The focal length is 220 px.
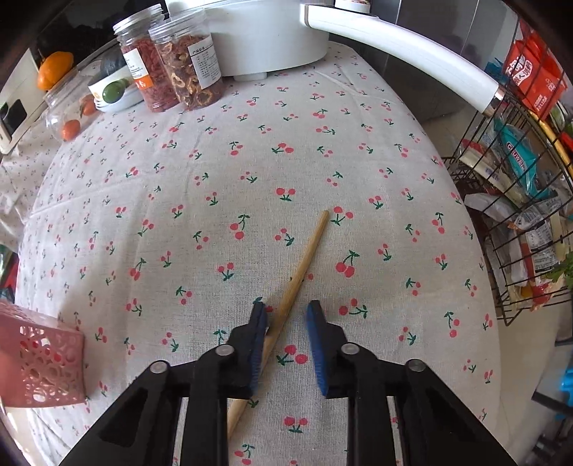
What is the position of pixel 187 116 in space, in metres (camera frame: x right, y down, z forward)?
(-0.112, -0.150, 0.192)

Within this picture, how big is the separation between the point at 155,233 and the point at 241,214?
0.231ft

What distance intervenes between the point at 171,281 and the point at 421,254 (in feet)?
0.57

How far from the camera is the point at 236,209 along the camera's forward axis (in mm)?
151

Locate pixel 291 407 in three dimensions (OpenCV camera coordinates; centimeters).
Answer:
(0.2, 9.0, 10.5)

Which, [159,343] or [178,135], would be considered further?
[178,135]

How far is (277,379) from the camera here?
112 mm

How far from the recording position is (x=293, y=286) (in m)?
0.13

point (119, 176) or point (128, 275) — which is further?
point (119, 176)

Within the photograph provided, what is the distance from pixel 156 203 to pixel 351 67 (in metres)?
0.31

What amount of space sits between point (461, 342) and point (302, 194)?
157 mm

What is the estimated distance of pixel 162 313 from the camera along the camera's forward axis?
0.13 m

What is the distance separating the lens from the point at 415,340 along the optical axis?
11.5 centimetres

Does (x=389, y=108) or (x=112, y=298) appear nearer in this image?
(x=112, y=298)

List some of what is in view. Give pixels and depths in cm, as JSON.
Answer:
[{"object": "table", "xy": [251, 172], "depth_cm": 16.1}, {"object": "wooden chopstick", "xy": [304, 265], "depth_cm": 13.4}]

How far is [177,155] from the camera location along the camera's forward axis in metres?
0.17

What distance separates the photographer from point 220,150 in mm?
170

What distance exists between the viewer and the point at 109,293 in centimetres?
13.0
